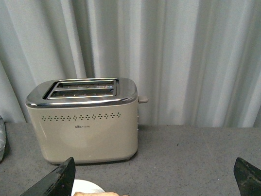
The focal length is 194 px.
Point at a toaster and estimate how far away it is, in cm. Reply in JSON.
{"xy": [83, 122], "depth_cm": 42.6}
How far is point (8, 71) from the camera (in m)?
0.625
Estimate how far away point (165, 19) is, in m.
0.536
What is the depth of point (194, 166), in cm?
49.5
